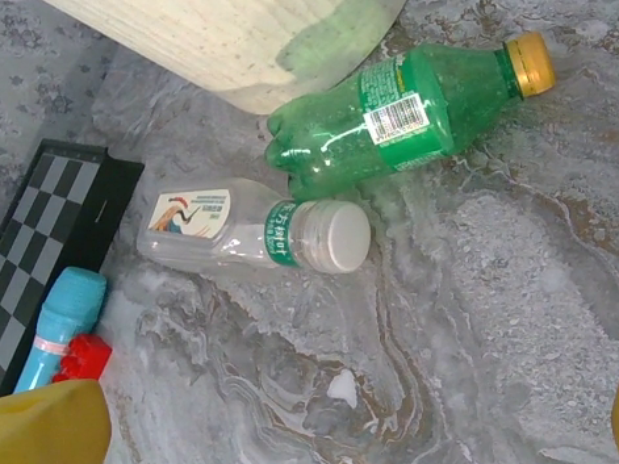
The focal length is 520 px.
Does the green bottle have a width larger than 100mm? no
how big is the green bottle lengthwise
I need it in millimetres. 158mm
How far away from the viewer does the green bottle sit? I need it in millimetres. 256mm
